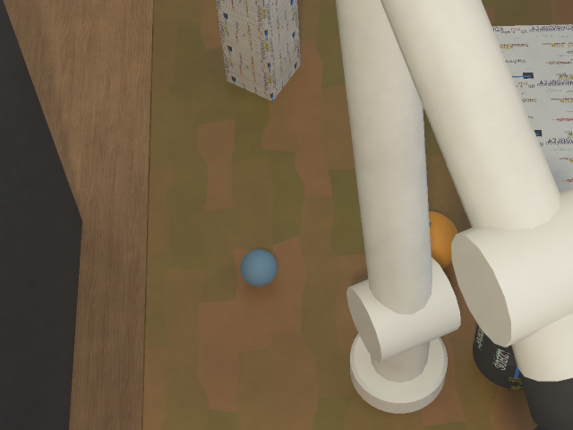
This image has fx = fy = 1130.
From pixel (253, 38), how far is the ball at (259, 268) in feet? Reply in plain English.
Around 1.0 feet.
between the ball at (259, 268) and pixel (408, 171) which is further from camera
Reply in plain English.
The ball at (259, 268) is farther.
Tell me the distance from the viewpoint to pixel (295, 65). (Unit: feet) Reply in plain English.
Roughly 4.9 feet.
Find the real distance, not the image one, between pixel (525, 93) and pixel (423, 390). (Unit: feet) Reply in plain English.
Just about 1.5 feet.
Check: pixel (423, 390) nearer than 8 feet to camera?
yes
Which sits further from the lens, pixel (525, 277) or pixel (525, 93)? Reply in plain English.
Pixel (525, 93) is further away.
